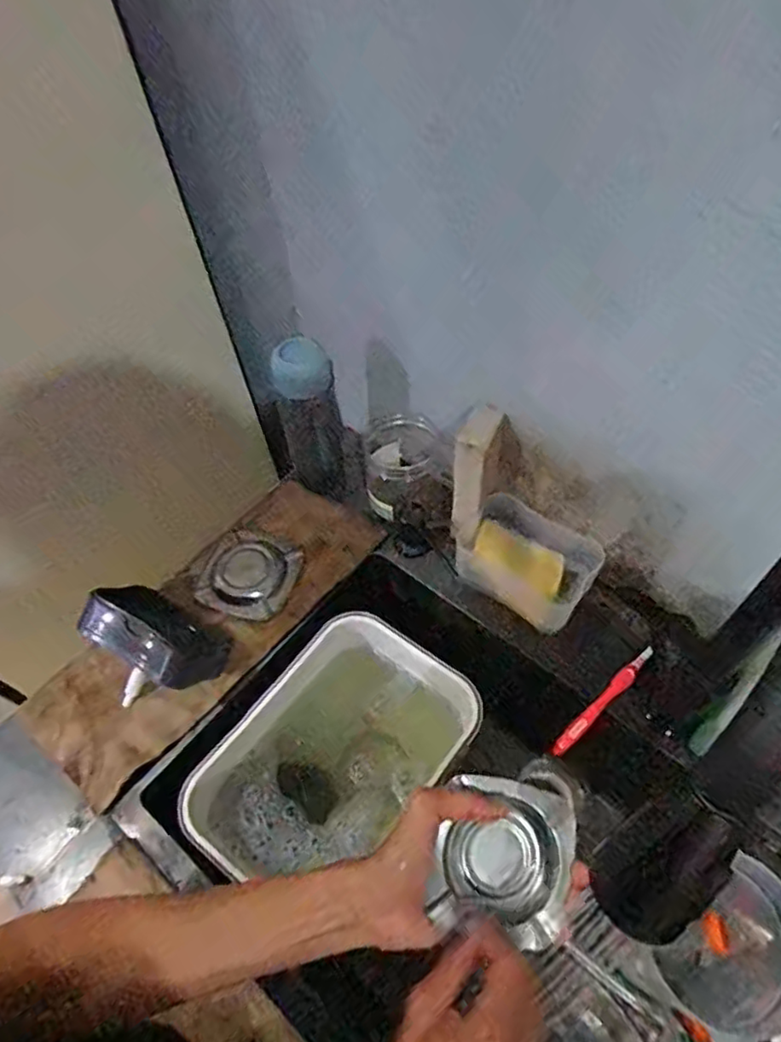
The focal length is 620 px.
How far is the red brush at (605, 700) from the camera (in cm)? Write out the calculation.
Opposite edges: (652, 649), (551, 755)
Real size parallel to the image plane ~ 14.8 cm
Size in pixels = sqrt((652 - 551)**2 + (755 - 649)**2) = 146 px
Distance = focal length * real size / size in pixels = 620 * 14.8 / 146 = 62.8 cm
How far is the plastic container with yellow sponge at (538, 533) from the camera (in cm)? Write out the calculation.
Opposite edges: (483, 506), (595, 578)
Real size parallel to the image plane ~ 14.5 cm
Size in pixels = sqrt((595 - 483)**2 + (578 - 506)**2) = 133 px
Distance = focal length * real size / size in pixels = 620 * 14.5 / 133 = 67.6 cm
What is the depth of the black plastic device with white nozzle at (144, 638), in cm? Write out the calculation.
Opposite edges: (82, 637), (228, 637)
Real size parallel to the image plane ~ 14.7 cm
Size in pixels = 228 - 82 = 146 px
Distance = focal length * real size / size in pixels = 620 * 14.7 / 146 = 62.4 cm
